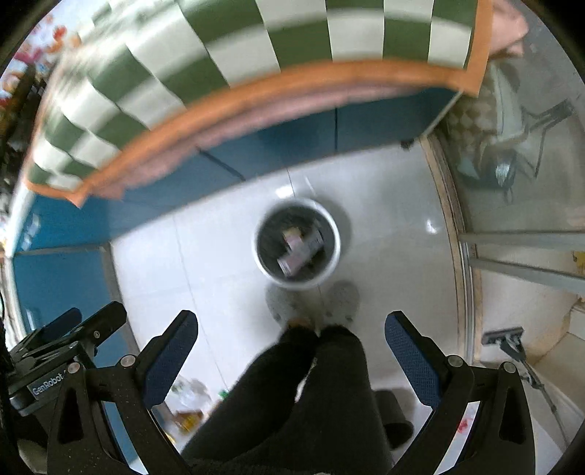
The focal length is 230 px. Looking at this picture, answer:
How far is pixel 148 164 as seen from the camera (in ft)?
1.28

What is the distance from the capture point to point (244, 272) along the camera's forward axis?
949mm

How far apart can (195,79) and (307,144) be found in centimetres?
45.5

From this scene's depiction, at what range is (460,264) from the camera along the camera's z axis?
0.77 meters

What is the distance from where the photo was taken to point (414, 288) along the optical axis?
81.8 centimetres

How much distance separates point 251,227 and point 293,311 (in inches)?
15.14

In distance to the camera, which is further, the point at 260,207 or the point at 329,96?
the point at 260,207

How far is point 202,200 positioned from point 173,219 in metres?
0.19

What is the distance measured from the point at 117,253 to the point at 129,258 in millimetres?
131

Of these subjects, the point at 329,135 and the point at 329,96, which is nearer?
the point at 329,96

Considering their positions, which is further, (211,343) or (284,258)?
(211,343)

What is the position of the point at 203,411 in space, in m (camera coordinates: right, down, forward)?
(-0.508, 0.971, 1.052)

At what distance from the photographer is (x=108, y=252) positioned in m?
1.13

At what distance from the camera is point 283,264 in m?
0.67

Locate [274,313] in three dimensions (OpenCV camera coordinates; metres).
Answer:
(-0.057, 0.266, 0.929)

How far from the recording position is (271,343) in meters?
0.94

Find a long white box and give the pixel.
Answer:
(300, 252)

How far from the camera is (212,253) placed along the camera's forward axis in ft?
3.19
